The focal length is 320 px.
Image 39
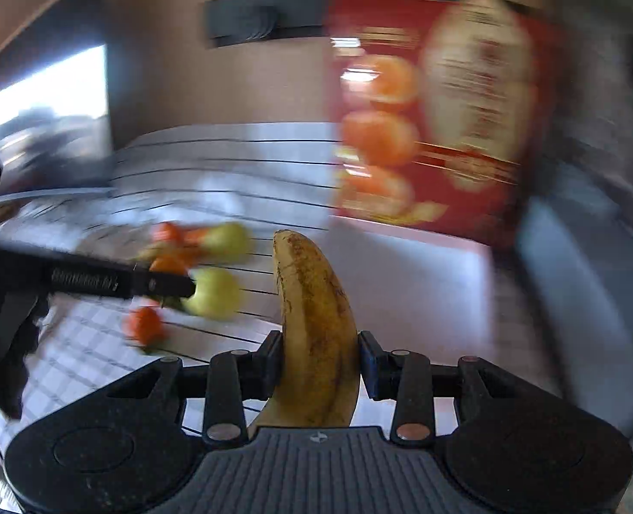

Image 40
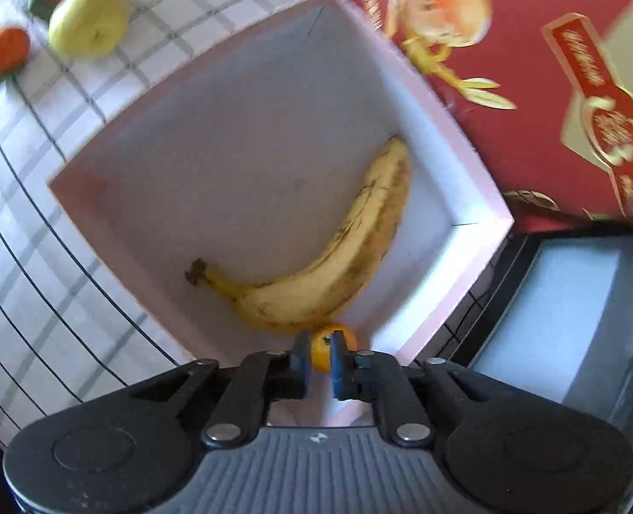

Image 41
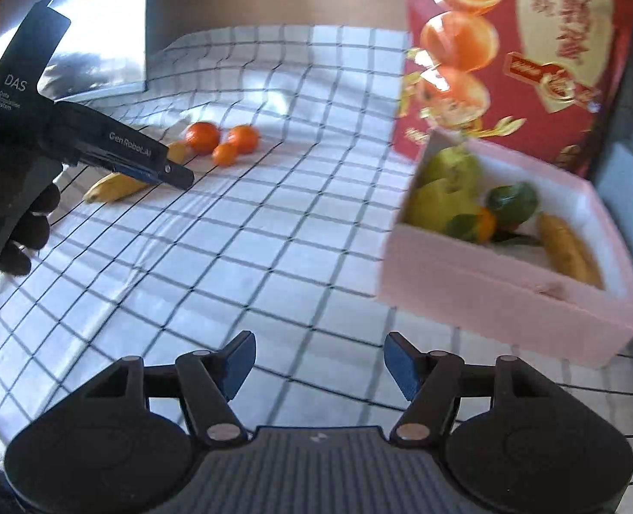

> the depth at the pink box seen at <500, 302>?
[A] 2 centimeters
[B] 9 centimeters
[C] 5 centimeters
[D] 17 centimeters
[D] 17 centimeters
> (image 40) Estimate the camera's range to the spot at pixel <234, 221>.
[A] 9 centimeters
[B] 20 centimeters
[B] 20 centimeters
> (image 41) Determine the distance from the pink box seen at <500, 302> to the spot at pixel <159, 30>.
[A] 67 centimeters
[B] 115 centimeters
[A] 67 centimeters
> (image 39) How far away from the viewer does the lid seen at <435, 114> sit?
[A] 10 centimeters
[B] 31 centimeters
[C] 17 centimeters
[B] 31 centimeters
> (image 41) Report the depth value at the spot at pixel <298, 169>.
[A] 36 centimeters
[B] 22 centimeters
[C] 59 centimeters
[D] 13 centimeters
[A] 36 centimeters
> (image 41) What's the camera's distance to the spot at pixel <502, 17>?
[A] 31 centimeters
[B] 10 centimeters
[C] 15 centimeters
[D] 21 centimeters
[D] 21 centimeters
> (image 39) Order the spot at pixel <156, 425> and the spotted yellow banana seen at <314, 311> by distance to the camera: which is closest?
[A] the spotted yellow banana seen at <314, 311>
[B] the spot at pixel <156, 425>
[B] the spot at pixel <156, 425>
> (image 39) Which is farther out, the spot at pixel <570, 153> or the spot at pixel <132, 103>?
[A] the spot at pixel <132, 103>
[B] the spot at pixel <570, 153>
[A] the spot at pixel <132, 103>
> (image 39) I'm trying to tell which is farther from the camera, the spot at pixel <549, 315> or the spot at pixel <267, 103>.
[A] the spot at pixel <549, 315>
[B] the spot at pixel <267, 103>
[B] the spot at pixel <267, 103>
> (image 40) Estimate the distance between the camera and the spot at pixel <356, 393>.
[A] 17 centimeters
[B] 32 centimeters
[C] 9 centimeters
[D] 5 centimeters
[C] 9 centimeters
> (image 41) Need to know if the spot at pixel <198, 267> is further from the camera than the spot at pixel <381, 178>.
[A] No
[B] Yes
[A] No
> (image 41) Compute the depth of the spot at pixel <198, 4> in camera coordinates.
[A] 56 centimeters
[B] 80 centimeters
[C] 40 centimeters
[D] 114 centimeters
[C] 40 centimeters
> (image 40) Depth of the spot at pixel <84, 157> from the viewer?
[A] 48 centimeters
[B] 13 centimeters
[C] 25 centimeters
[B] 13 centimeters
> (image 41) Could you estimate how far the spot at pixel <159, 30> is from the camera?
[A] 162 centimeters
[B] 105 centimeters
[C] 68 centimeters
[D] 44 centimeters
[D] 44 centimeters
